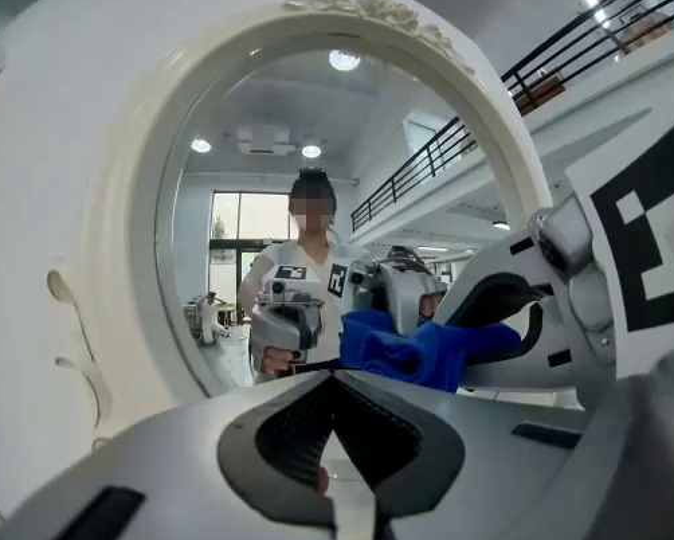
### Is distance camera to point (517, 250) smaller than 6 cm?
no

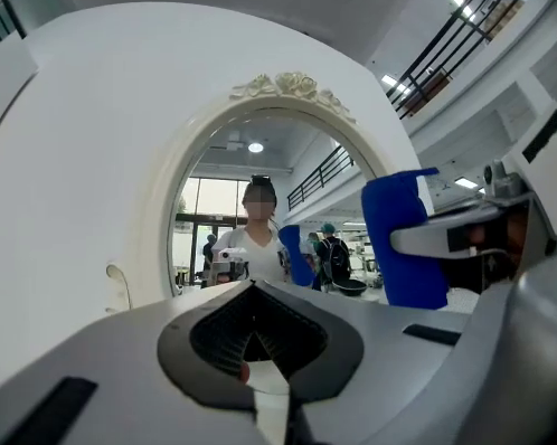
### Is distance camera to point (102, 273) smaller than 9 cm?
no

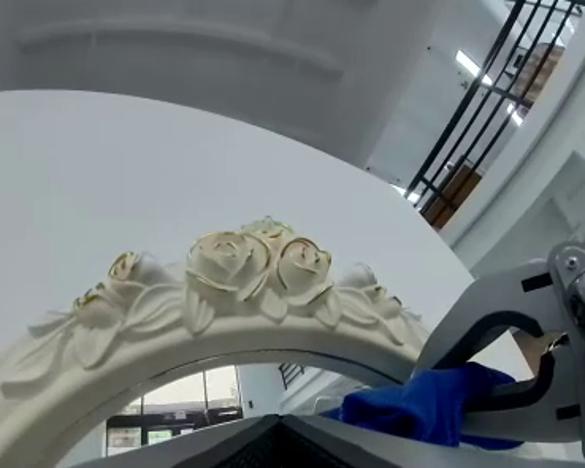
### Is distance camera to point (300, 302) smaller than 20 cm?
yes

